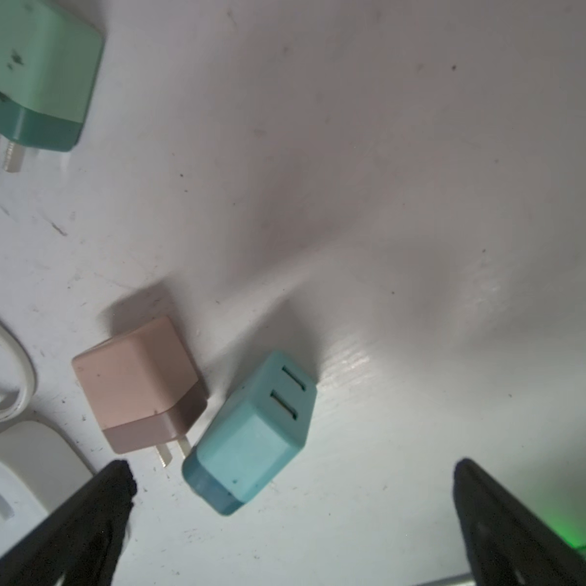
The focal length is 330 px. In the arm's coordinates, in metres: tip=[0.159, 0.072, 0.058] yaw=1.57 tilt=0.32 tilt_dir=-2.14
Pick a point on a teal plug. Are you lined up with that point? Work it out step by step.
Teal plug: at (251, 431)
Where the gripper would land: (305, 424)
Error right in the picture ≈ -0.017 m
Error up in the picture ≈ 0.000 m
Picture right, in the arm's axes = (cos(yaw), sin(yaw)) = (cos(1.57), sin(1.57)) = (0.001, 1.000)
Picture up, in the arm's axes = (-sin(yaw), cos(yaw)) = (-1.000, 0.001)
Move = error right × picture right + error up × picture up = -0.017 × (0.001, 1.000) + 0.000 × (-1.000, 0.001) = (0.000, -0.017) m
Goal = tip + move = (0.159, 0.072) + (0.000, -0.017) = (0.159, 0.055) m
Length of the move = √(0.000² + (-0.017)²) = 0.017 m
Lined up (within 0.02 m)? 0.017 < 0.02, so yes
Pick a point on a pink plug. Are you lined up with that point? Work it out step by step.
Pink plug: at (138, 386)
Where the gripper would land: (305, 424)
Error right in the picture ≈ -0.071 m
Error up in the picture ≈ 0.001 m
Picture right, in the arm's axes = (cos(yaw), sin(yaw)) = (cos(1.57), sin(1.57)) = (0.001, 1.000)
Picture up, in the arm's axes = (-sin(yaw), cos(yaw)) = (-1.000, 0.001)
Move = error right × picture right + error up × picture up = -0.071 × (0.001, 1.000) + 0.001 × (-1.000, 0.001) = (-0.001, -0.071) m
Goal = tip + move = (0.159, 0.072) + (-0.001, -0.071) = (0.158, 0.001) m
Length of the move = √((-0.001)² + (-0.071)²) = 0.071 m
Lined up (within 0.02 m)? 0.071 ≥ 0.02, so no
